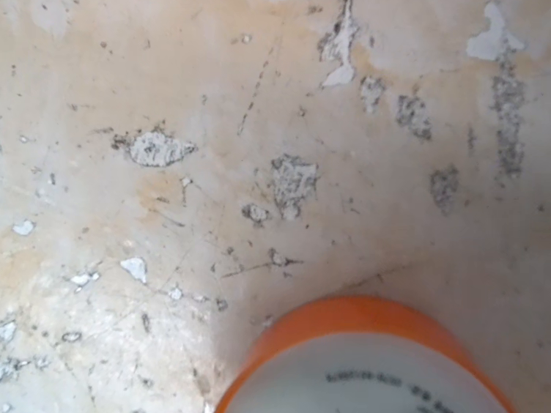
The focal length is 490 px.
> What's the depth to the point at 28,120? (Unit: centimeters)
Around 12.9 cm.
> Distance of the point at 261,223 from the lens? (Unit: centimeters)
Around 12.7 cm.
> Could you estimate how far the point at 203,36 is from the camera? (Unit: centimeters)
Around 12.4 cm.
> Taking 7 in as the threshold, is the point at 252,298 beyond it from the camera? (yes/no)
No.
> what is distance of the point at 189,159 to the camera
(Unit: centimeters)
Around 12.7 cm.
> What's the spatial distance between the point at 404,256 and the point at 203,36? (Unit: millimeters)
Around 71 mm.
